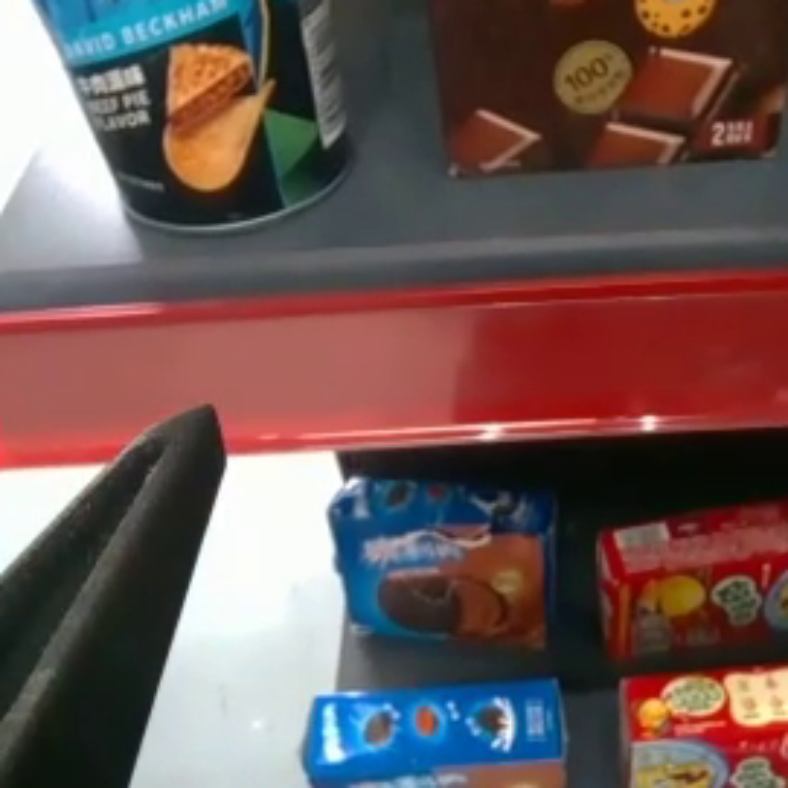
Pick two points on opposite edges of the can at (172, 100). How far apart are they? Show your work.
Real size ≈ 6.5 cm
Edges: (79, 100), (341, 100)
Apparent size = 341 - 79 = 262 px
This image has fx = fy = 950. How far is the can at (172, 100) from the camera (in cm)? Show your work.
Distance from the camera = focal length * real size / apparent size = 950 * 6.5 / 262 = 23.6 cm
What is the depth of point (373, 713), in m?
0.523
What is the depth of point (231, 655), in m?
1.246
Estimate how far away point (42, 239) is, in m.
0.264
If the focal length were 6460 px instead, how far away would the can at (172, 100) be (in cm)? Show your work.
Distance from the camera = focal length * real size / apparent size = 6460 * 6.5 / 262 = 160.3 cm
